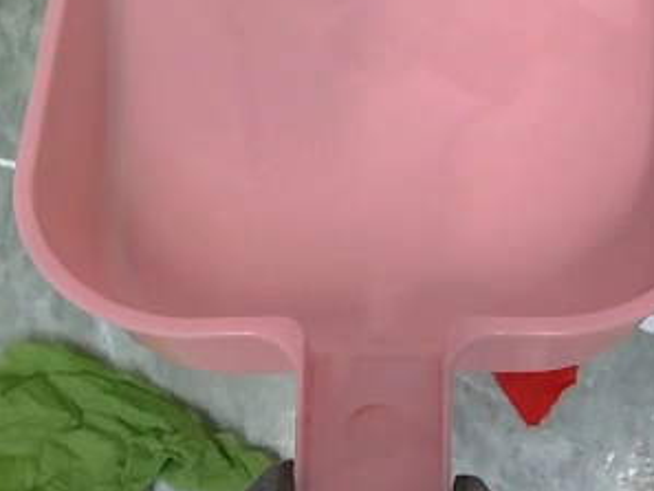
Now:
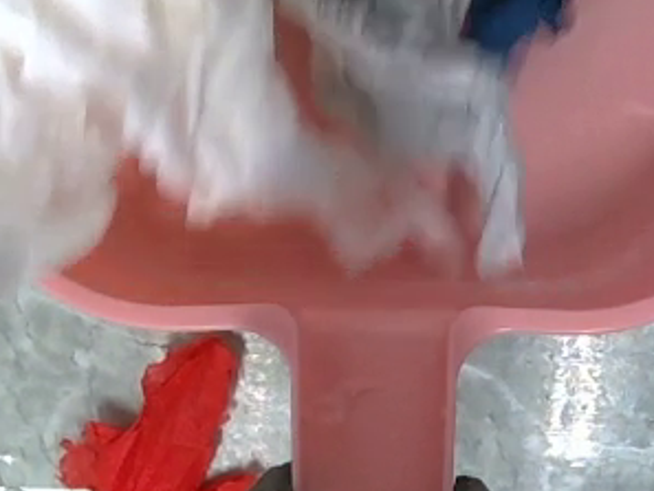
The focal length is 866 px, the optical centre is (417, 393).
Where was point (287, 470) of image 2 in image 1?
on the gripper
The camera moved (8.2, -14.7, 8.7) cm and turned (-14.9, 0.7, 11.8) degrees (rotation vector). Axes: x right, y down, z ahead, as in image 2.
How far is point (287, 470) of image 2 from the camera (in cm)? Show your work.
Match in image 1: it moves with the camera, so can't triangulate
Estimated depth ≈ 14.2 cm
